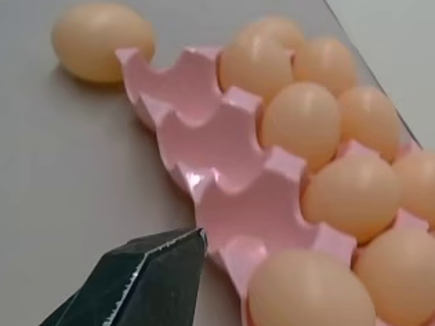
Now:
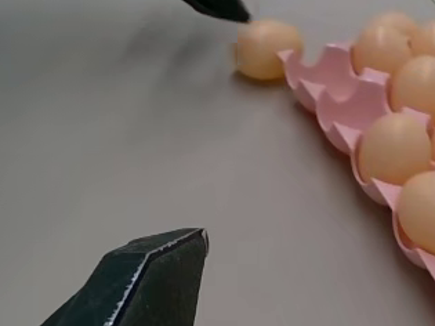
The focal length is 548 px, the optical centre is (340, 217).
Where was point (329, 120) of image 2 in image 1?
[172, 157]
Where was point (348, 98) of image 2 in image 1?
[205, 124]
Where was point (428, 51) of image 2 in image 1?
[314, 77]
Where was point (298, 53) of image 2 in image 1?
[146, 53]
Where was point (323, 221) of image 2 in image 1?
hidden
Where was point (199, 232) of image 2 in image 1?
on the gripper
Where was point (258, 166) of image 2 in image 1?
[68, 205]
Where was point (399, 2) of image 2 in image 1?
[289, 6]
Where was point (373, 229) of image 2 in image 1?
[218, 305]
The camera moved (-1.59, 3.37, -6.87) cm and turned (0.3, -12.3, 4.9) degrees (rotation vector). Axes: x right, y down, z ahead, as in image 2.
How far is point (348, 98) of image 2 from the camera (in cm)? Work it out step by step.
Match in image 1: (205, 124)
Lens distortion: small
Without the rotation = (205, 124) rotated by (-0.3, 12.3, -4.9) degrees = (318, 136)
Parallax in y = 136 - 98 = 38 px
Pixels from centre = 136 - 217 = -81 px
Depth = (focal length · move down - pixels from centre · move ahead) / parallax = (548 · 3.37 - (-81) · (-6.87)) / 38 = (1846.76 - 556.47) / 38 = 1290.29 / 38 = 34.0 cm
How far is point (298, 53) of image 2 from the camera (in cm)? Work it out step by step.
Match in image 1: (146, 53)
Lens distortion: small
Without the rotation = (146, 53) rotated by (-0.3, 12.3, -4.9) degrees = (259, 76)
Parallax in x = 259 - 298 = -39 px
Pixels from centre = 259 - 340 = -81 px
Depth = (focal length · move right - pixels from centre · move ahead) / parallax = (548 · (-1.59) - (-81) · (-6.87)) / (-39) = (-871.32 - 556.47) / (-39) = -1427.79 / (-39) = 36.6 cm
